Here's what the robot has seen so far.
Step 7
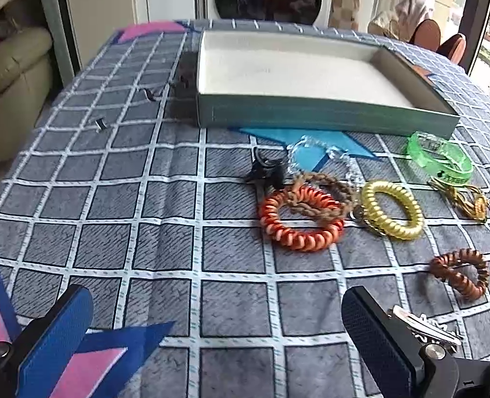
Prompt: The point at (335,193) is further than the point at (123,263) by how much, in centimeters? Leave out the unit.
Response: 4.9

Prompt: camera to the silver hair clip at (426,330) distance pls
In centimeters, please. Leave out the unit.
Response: 14.3

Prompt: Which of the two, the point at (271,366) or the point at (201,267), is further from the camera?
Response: point at (201,267)

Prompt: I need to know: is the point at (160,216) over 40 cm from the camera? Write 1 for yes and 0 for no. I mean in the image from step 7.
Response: 0

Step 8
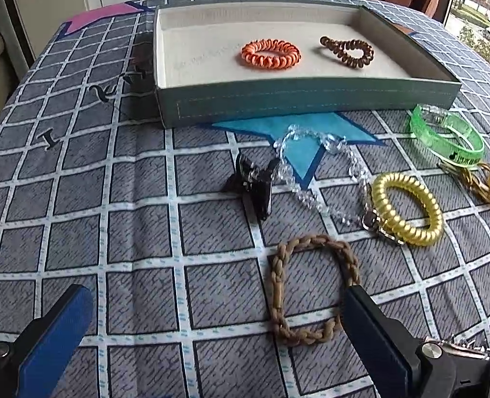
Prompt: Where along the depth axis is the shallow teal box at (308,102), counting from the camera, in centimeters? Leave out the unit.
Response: 21.5

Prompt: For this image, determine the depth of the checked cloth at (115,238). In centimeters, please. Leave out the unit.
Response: 15.4

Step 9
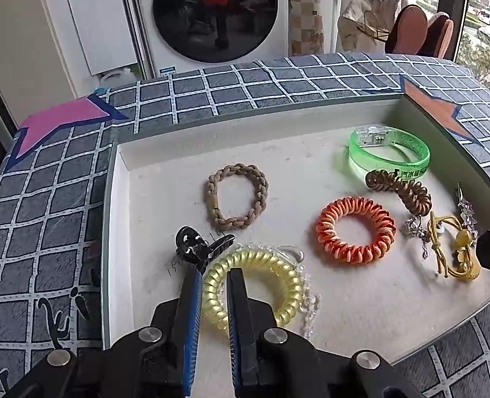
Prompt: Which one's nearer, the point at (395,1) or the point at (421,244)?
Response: point at (421,244)

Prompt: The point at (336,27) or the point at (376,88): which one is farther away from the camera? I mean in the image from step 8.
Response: point at (336,27)

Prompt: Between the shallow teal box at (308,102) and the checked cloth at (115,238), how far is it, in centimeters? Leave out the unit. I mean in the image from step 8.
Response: 16.5

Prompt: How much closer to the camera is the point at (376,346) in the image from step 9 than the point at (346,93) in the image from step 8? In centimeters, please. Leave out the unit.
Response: 6.8

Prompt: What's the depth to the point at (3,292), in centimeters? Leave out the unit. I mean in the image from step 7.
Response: 14.1

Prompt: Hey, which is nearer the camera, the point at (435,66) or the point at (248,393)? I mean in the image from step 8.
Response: point at (248,393)

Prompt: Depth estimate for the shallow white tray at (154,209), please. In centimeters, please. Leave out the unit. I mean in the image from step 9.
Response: 21.7

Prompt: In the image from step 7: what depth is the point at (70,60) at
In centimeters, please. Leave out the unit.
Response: 96.2

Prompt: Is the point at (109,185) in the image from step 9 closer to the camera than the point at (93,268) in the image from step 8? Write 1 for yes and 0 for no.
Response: 0

